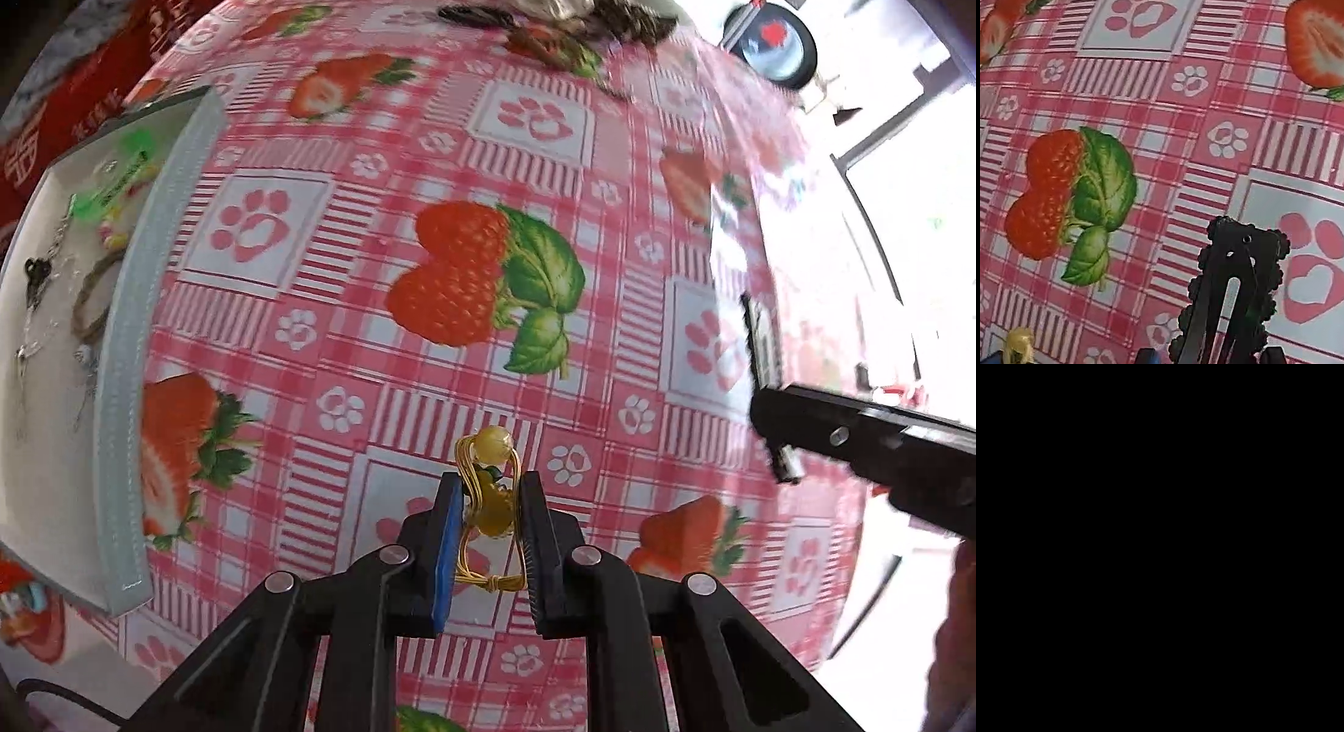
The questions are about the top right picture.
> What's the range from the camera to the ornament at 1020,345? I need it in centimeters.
About 18.4 centimeters.
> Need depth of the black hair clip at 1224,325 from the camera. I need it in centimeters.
About 12.0 centimeters.
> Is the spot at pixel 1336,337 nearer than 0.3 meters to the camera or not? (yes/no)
Yes.
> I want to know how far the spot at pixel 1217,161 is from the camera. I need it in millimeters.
About 188 millimeters.
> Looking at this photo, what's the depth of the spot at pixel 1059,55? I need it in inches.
About 10.0 inches.
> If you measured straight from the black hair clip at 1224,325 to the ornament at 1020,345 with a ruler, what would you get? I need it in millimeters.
About 118 millimeters.
